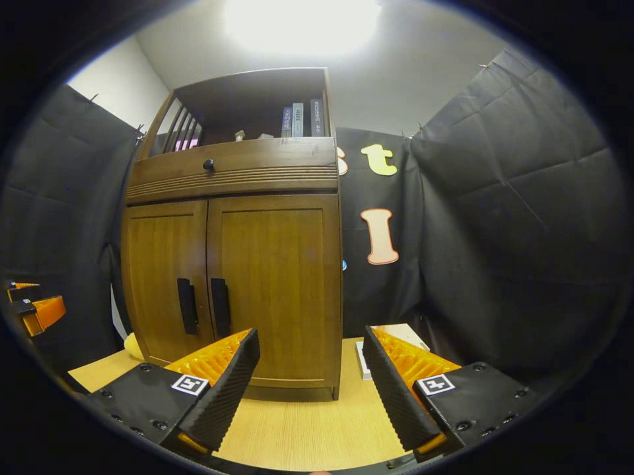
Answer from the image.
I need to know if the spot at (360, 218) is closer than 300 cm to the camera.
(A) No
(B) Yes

(B)

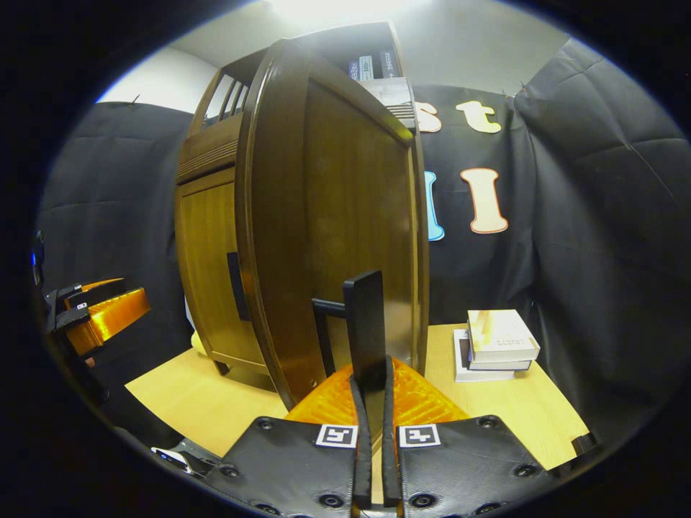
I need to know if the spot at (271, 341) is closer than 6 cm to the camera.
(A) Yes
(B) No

(B)

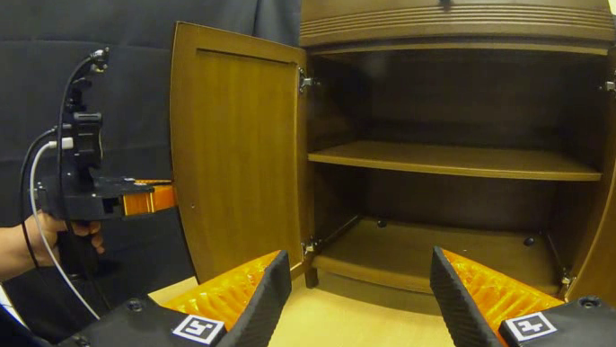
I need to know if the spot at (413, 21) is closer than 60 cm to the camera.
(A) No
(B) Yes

(B)

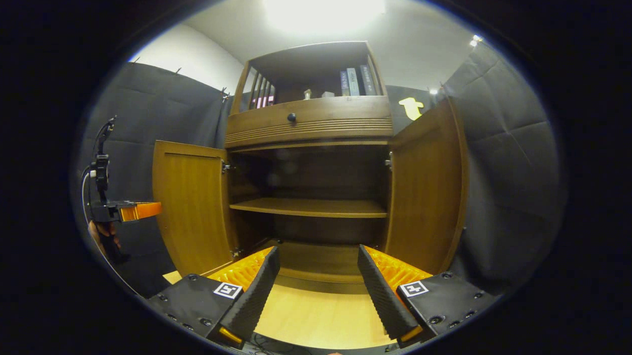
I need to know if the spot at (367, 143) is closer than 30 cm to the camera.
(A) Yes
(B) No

(B)

